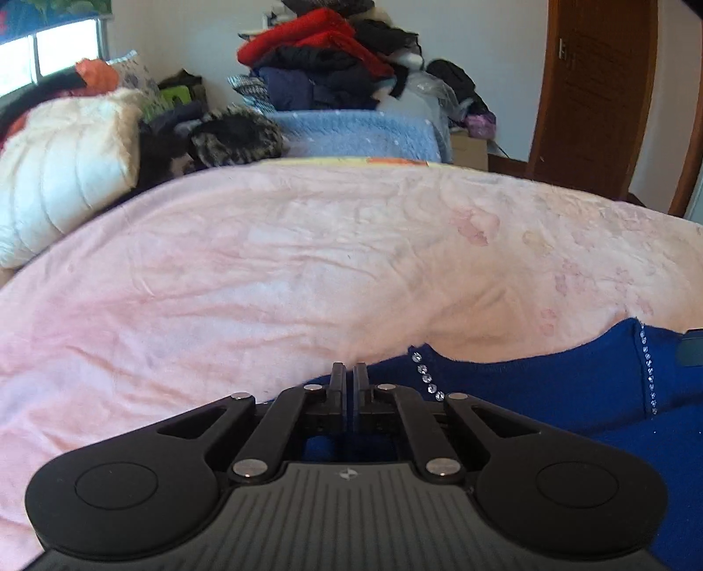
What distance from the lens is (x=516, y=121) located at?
1673 millimetres

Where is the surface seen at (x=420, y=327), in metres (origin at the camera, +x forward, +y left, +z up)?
(0.201, -0.046, -0.022)

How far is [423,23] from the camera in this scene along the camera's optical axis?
54.61 inches

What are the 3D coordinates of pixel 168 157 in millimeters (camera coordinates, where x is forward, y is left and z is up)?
(430, 277, 208)

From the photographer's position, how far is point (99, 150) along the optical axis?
28.6 centimetres

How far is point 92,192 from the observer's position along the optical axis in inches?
11.59

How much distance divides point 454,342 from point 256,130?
1.367 ft

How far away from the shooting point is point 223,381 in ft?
0.552

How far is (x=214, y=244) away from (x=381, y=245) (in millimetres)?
141

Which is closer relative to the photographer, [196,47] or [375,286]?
[375,286]

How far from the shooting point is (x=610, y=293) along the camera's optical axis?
224 millimetres

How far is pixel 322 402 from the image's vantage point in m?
0.104

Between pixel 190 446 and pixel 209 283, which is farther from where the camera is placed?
pixel 209 283

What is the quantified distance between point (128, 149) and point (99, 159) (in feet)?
0.142

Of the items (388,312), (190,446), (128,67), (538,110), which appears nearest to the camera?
(190,446)

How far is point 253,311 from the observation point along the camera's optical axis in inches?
8.21

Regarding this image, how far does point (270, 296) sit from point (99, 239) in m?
0.227

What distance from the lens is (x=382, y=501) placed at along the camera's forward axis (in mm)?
50

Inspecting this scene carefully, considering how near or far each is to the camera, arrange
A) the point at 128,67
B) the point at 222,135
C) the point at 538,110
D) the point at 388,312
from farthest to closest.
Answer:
the point at 538,110 > the point at 128,67 > the point at 222,135 > the point at 388,312

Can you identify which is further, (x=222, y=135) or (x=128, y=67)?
(x=128, y=67)

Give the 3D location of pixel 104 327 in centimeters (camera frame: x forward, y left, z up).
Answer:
(18.8, 17.3, -2.5)

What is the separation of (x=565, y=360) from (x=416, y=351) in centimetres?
9.9

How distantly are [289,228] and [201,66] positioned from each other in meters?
2.521
